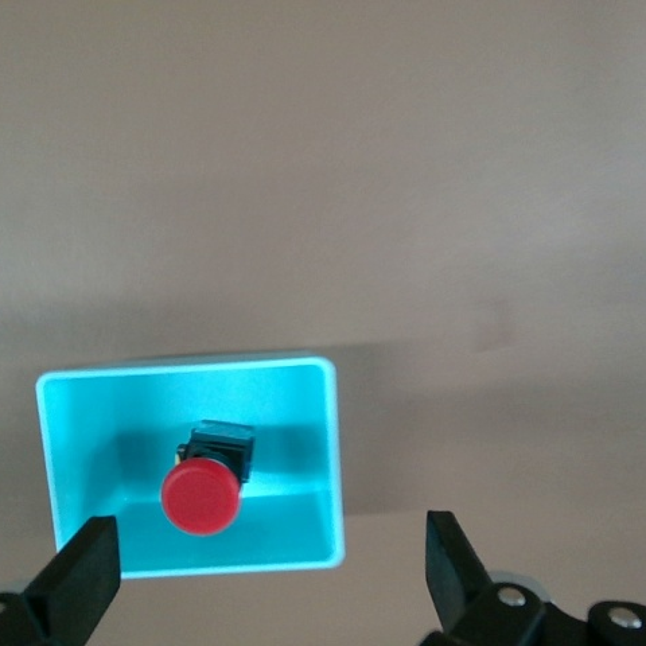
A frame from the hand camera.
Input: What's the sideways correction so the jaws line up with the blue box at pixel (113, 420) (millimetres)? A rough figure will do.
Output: 110 left
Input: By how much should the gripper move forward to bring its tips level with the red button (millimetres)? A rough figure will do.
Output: 82
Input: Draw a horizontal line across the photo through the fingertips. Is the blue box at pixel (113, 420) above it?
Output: yes
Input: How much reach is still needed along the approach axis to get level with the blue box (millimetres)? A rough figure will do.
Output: 156
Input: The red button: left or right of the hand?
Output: left
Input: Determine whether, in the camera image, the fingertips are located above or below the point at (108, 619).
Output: above
